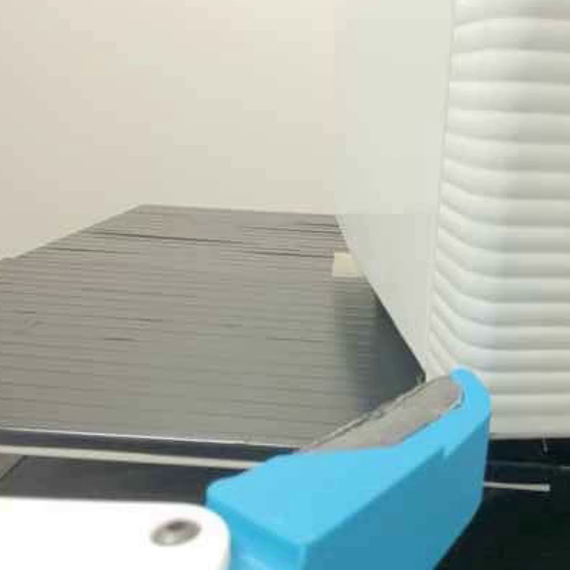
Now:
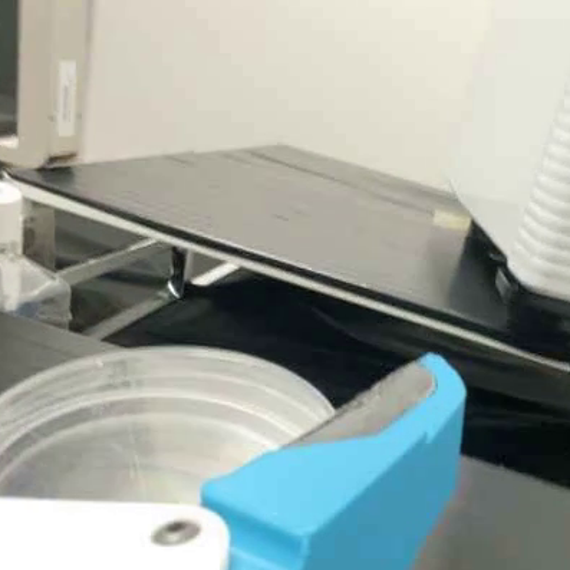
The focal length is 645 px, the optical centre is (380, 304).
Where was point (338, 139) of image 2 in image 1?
[206, 186]
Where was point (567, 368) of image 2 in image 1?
[546, 488]
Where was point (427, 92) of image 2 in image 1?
[290, 112]
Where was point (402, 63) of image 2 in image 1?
[254, 86]
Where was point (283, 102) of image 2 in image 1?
[132, 159]
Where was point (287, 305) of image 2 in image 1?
hidden
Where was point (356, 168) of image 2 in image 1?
[233, 215]
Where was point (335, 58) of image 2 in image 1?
[177, 97]
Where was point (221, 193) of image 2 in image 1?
[44, 323]
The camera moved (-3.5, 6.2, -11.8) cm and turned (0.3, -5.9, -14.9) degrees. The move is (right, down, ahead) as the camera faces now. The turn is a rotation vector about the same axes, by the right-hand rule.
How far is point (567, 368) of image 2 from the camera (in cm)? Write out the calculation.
Same point in image 1: (546, 488)
Lens distortion: small
Corrected for the turn = (546, 488) rotated by (-0.3, 5.9, 14.9) degrees = (563, 543)
Shift in y = 543 − 368 = 175 px
Pixels from centre = 543 − 304 = 239 px
Depth = (focal length × move down − pixels from centre × move ahead) ÷ shift = (645 × 6.2 − 239 × (-11.8)) ÷ 175 = (3999 − (-2820.2)) ÷ 175 = 6819.2 ÷ 175 = 39.0 cm
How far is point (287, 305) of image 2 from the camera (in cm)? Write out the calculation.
Same point in image 1: hidden, so can't triangulate
Depth ≈ 82.4 cm
